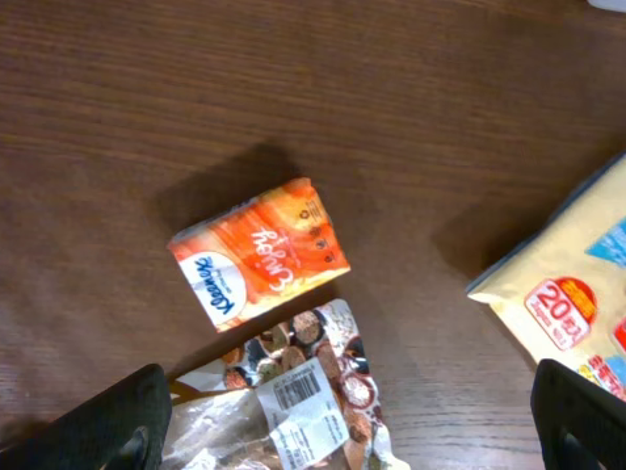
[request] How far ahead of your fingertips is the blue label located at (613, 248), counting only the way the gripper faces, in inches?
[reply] 5.3
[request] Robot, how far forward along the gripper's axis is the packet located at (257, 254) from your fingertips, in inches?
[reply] 4.4
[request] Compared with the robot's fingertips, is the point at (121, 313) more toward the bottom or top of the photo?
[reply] top
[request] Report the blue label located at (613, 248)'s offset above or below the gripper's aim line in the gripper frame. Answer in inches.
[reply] down by 1.4
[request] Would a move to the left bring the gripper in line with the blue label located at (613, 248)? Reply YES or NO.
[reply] NO
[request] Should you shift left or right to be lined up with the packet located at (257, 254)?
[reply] left
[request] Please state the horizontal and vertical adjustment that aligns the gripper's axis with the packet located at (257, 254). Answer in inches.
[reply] left by 1.8, then down by 1.1
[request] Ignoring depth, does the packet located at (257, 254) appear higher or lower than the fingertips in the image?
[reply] higher
